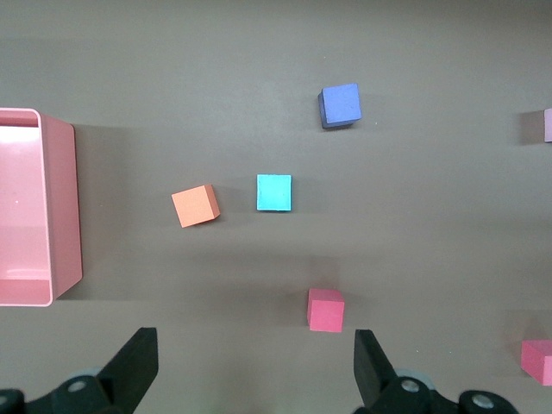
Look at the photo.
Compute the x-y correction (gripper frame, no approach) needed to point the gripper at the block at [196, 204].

0.132 m left, 0.036 m up

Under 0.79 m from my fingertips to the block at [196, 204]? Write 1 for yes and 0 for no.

1

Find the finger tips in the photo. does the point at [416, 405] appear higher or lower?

lower

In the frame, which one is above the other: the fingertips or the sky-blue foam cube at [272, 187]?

the sky-blue foam cube at [272, 187]

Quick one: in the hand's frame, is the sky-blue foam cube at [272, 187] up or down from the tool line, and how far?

0.066 m up

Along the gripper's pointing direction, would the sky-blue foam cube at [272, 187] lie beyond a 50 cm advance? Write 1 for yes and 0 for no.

0

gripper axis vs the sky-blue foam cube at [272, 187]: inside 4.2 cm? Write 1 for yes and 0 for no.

0

